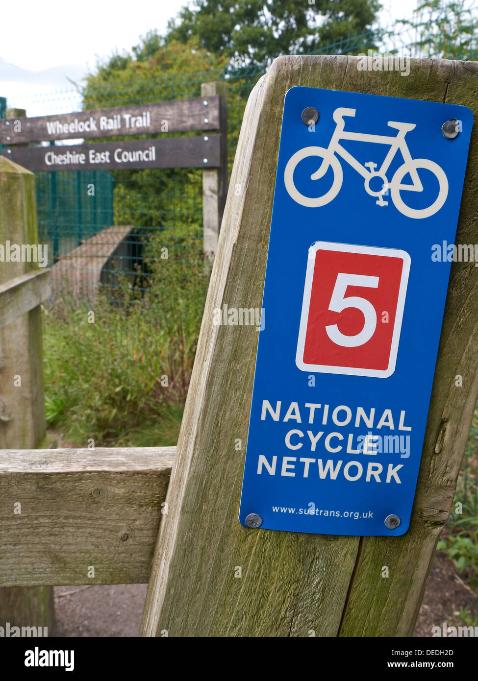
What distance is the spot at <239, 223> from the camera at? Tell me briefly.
About 0.506 m from the camera.
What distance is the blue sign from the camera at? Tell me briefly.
About 0.514 m from the camera.
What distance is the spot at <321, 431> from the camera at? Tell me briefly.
About 0.529 m from the camera.
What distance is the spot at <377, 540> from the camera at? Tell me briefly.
About 0.553 m from the camera.
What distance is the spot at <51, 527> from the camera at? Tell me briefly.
About 0.581 m from the camera.
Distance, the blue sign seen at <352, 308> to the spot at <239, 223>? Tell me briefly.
About 0.093 m, straight-line.
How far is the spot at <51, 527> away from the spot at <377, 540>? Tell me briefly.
Just about 0.240 m.
